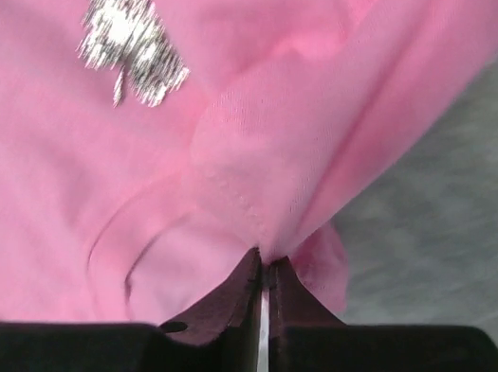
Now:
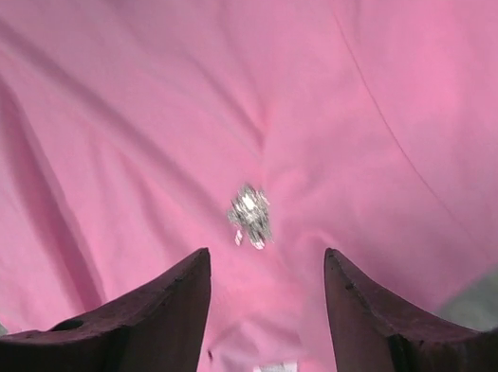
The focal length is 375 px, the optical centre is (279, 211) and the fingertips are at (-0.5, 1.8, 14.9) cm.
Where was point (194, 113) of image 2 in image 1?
out of view
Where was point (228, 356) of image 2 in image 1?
[159, 286]
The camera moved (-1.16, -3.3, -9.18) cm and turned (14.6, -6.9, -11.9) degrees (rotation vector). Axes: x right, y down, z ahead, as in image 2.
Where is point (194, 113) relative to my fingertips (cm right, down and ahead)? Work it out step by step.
In image 1: out of view, so can't triangulate
Estimated depth ≈ 22.9 cm
Right of the camera = (x − centre x) × depth / focal length = (194 − 279) × 22.9 / 375 = -5.2 cm
Down from the camera = (y − centre y) × depth / focal length = (113 − 211) × 22.9 / 375 = -6.0 cm
From the fingertips = (right, down, depth) − fingertips = (-5.2, -6.0, 22.9) − (-0.5, 1.8, 14.9) = (-4.7, -7.8, 8.0) cm
Is that point where the fingertips would close? no
